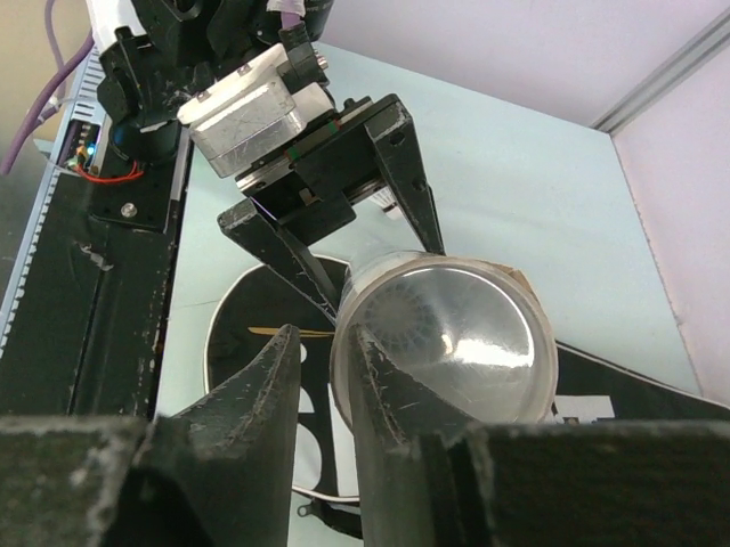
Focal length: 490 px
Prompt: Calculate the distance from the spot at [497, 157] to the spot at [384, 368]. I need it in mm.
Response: 704

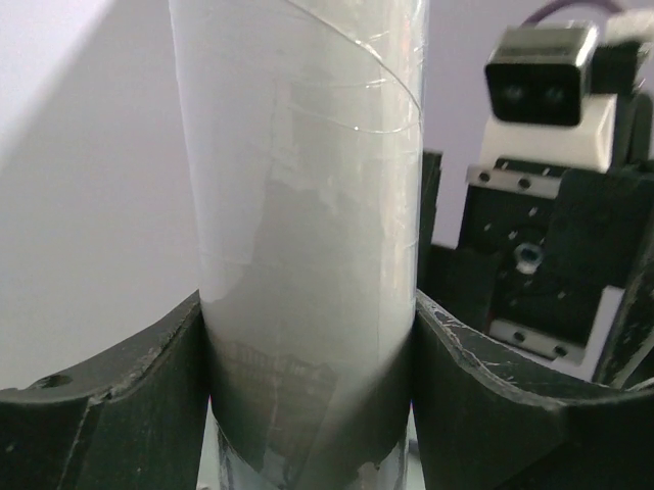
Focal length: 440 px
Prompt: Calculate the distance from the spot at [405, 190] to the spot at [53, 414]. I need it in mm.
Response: 78

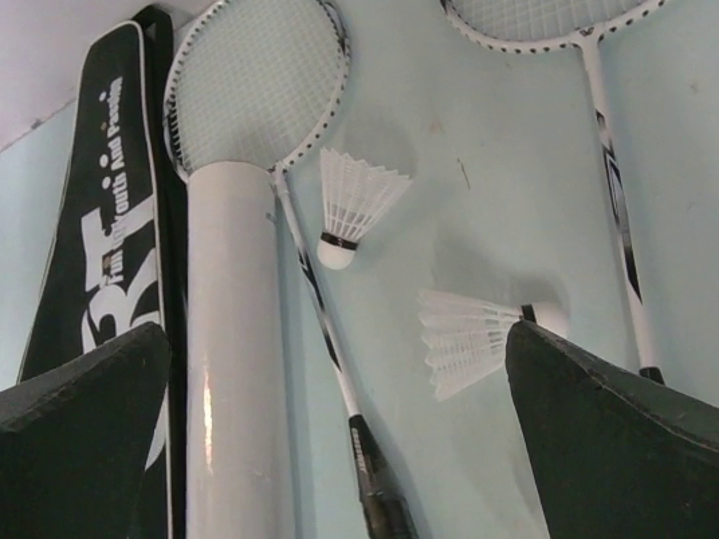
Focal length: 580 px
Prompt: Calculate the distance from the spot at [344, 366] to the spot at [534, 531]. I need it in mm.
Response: 147

